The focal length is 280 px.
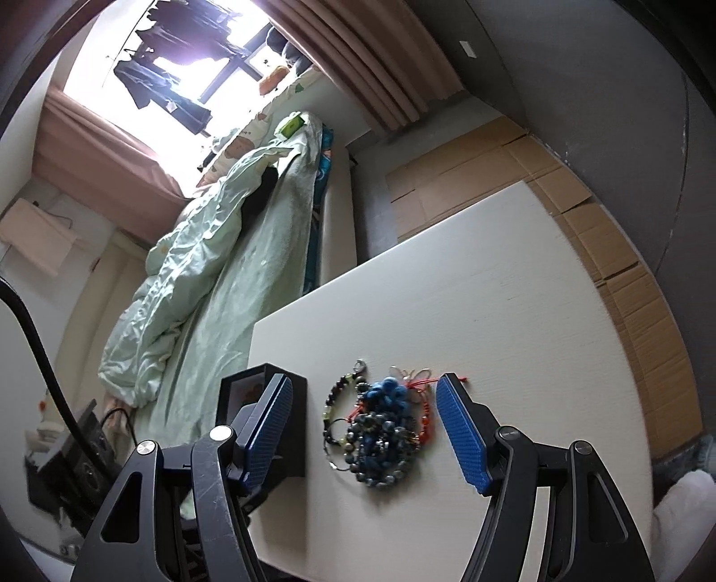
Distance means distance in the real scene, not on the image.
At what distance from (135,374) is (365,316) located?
1285 millimetres

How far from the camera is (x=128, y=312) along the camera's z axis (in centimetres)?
110.6

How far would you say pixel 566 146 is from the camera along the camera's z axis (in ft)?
1.819

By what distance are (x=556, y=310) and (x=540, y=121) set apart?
2.968 ft

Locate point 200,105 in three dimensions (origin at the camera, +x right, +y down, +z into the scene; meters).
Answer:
(-1.246, -1.568, 1.420)

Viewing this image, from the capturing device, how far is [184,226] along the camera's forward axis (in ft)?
3.582

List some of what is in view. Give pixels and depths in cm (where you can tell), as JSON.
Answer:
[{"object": "bright window", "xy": [192, 78]}, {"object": "green bed", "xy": [215, 287], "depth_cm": 66.1}]

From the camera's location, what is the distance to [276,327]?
1.274ft

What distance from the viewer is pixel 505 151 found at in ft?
2.714

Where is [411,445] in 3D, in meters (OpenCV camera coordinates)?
(0.038, 0.104, 0.190)

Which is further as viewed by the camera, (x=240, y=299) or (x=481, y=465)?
(x=240, y=299)

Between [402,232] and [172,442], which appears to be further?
[402,232]

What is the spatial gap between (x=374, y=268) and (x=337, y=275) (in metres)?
0.448

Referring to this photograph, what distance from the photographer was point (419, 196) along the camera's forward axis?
1017 mm

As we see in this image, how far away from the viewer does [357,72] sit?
3.297 ft

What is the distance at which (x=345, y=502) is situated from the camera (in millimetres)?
203

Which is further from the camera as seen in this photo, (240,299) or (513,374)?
(240,299)

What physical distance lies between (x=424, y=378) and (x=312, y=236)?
0.631 m
